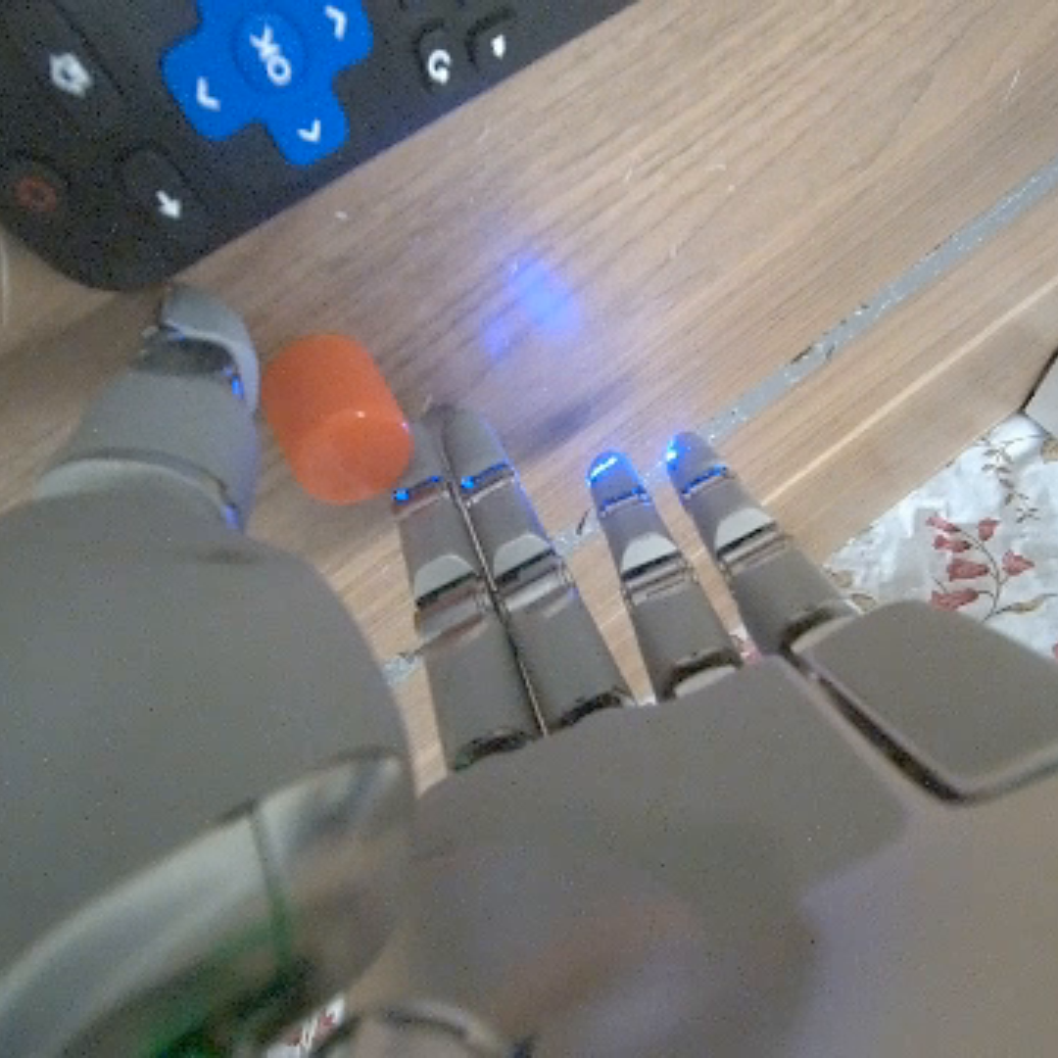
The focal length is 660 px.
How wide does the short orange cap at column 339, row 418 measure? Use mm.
24 mm

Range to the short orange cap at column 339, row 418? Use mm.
135 mm

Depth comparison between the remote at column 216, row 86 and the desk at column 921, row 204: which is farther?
the desk

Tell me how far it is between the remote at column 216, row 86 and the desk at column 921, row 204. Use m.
0.24 m

